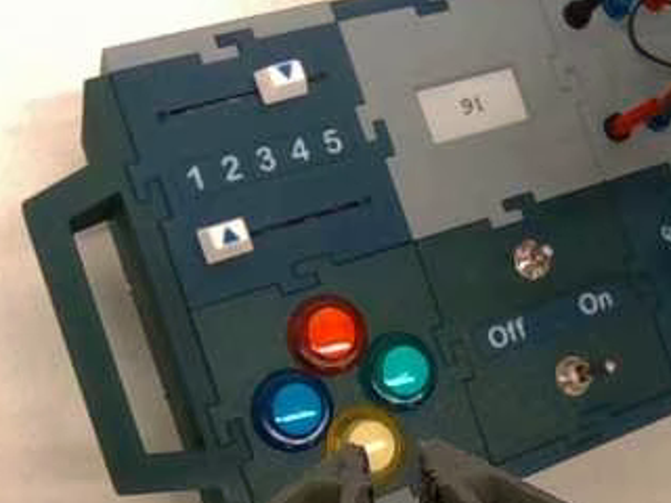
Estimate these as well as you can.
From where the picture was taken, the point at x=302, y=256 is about 37.4 cm away.
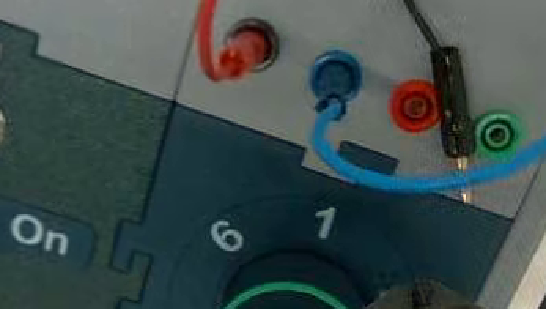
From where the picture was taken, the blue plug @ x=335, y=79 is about 17.3 cm away.
